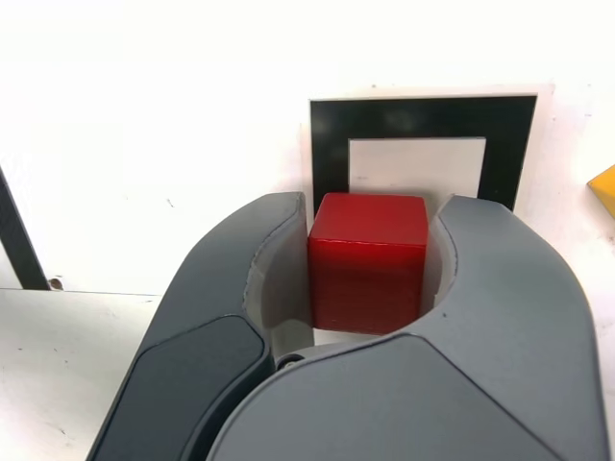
Is point (345, 124) less than 0.07 metres from the camera?
(A) Yes (B) No
Answer: B
From where this photo was taken, how far away is point (304, 33)?
(A) 0.268 metres (B) 0.093 metres (C) 0.158 metres
Answer: C
how far away is point (256, 106) from the camera in this shot
(A) 0.093 metres (B) 0.174 metres
Answer: B
Camera distance of point (286, 120)?
(A) 0.296 metres (B) 0.103 metres (C) 0.175 metres (D) 0.061 metres
Answer: C
Find the distance between point (345, 124) and point (286, 120).
(A) 0.050 metres (B) 0.027 metres (C) 0.015 metres
Answer: B
